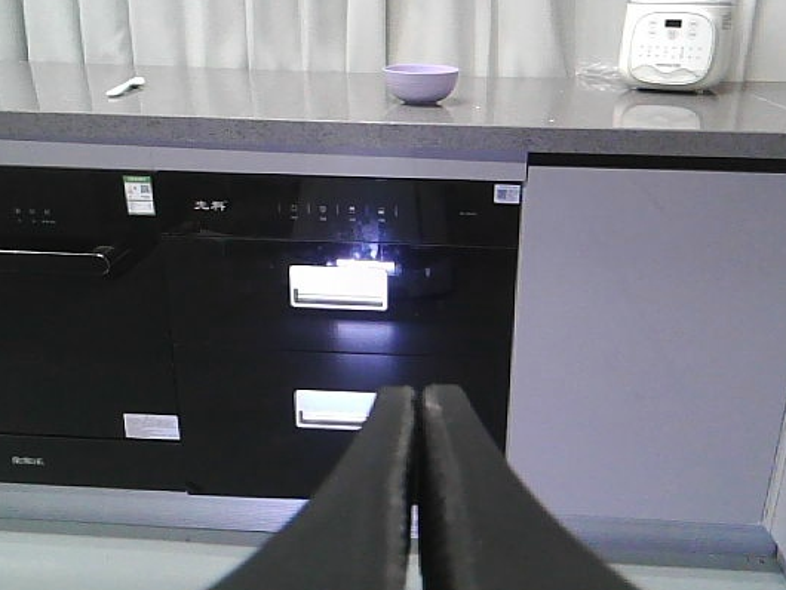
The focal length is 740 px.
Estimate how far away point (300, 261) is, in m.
1.212
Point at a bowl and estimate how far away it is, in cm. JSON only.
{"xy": [420, 83], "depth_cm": 121.9}
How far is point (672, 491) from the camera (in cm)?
132.5
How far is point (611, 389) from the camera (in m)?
1.256
